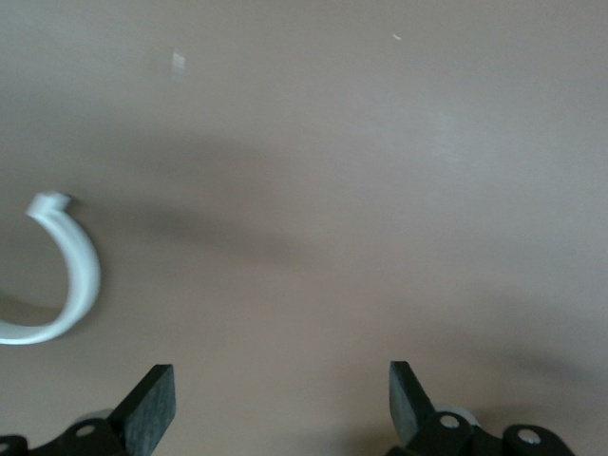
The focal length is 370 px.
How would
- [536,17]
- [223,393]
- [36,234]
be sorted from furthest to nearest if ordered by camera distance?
[223,393] → [36,234] → [536,17]

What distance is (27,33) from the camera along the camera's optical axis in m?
0.341

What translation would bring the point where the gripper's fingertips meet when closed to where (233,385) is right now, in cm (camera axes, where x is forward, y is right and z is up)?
(27.7, -7.8, -12.2)

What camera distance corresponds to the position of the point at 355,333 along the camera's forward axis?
426 mm

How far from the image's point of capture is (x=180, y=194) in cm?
38.2

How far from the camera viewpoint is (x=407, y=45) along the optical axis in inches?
13.74

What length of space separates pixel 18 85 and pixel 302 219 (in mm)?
305

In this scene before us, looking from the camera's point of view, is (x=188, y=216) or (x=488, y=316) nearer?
(x=188, y=216)

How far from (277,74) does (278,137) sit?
59 mm

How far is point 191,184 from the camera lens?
380mm

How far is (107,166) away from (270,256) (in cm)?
19.1

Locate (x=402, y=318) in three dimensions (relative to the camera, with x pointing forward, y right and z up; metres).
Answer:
(0.422, 0.109, -0.099)

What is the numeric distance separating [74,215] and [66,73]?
0.140 m

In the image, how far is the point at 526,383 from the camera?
1.464 ft

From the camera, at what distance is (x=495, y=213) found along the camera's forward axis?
39.2 cm

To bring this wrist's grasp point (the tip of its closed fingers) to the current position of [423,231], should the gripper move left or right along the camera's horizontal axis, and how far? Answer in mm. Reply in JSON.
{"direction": "right", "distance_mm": 136}

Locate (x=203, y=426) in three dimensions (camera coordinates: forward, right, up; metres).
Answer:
(0.456, -0.129, -0.242)

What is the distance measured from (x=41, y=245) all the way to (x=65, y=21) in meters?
0.226

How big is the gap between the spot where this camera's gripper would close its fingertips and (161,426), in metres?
0.053

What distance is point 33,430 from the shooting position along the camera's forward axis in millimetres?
454

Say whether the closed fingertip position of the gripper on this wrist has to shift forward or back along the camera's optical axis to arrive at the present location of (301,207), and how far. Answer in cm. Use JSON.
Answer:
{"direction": "forward", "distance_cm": 22.3}

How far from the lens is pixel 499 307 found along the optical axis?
1.380ft

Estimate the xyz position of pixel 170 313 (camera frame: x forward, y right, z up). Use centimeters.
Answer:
(41.7, -15.5, -9.3)

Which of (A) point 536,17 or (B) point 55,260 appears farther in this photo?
(B) point 55,260

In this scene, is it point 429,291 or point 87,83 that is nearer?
point 87,83

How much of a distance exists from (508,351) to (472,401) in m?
0.078

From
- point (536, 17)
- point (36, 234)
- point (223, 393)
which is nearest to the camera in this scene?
point (536, 17)
